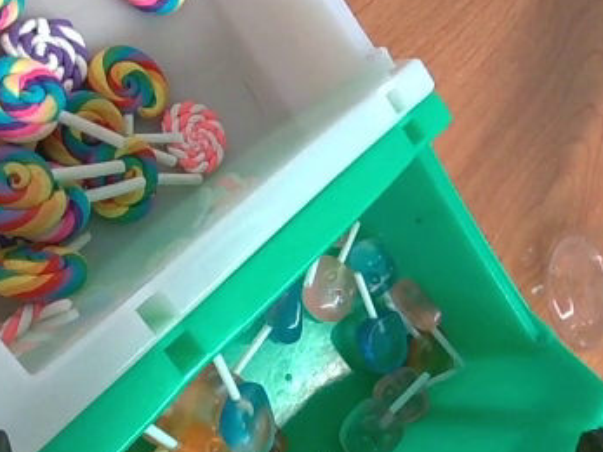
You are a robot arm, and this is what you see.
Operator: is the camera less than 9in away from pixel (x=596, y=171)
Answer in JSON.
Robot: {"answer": false}
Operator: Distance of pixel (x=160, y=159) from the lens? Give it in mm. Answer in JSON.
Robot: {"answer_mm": 216}
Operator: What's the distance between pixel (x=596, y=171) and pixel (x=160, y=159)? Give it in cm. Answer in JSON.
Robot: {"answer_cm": 27.5}
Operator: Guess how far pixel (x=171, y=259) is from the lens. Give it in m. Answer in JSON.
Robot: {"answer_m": 0.137}
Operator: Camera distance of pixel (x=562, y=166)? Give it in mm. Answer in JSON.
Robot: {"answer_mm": 370}
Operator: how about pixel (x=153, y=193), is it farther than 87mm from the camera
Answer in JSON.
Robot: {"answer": true}
